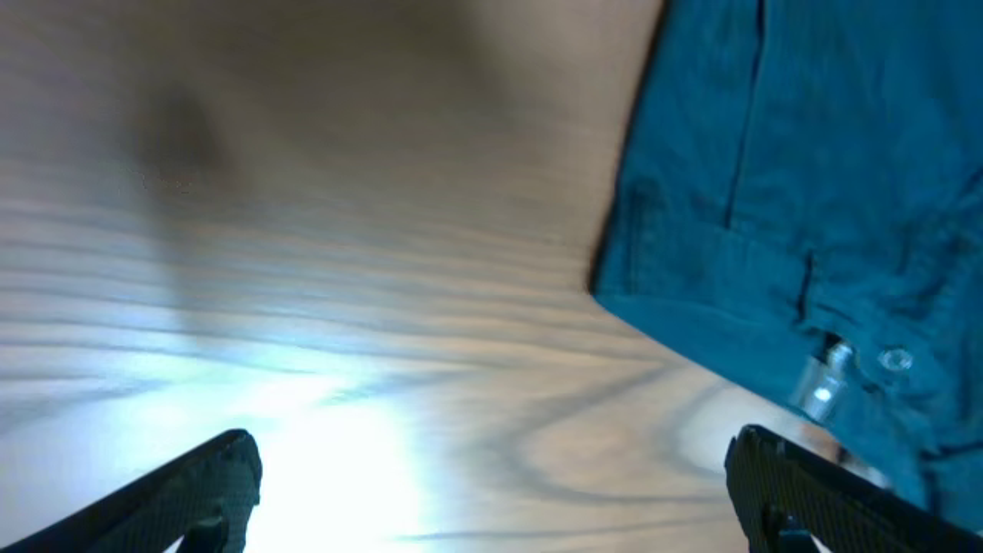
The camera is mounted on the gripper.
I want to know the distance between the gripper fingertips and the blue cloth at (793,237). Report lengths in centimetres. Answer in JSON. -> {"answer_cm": 24.8}
